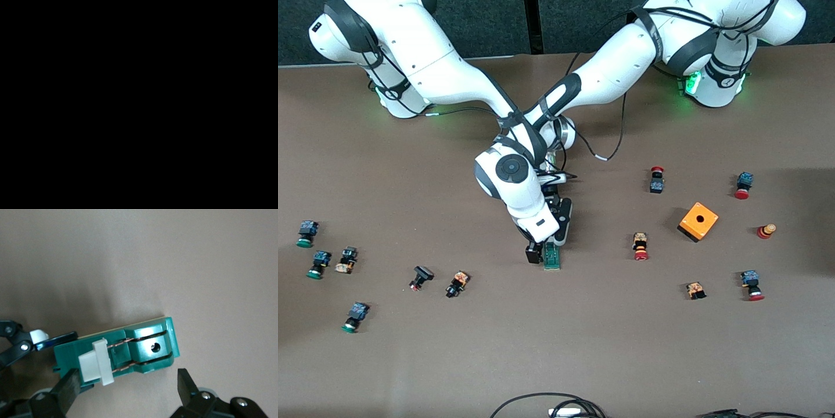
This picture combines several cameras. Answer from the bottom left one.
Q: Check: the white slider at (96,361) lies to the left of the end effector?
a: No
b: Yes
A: b
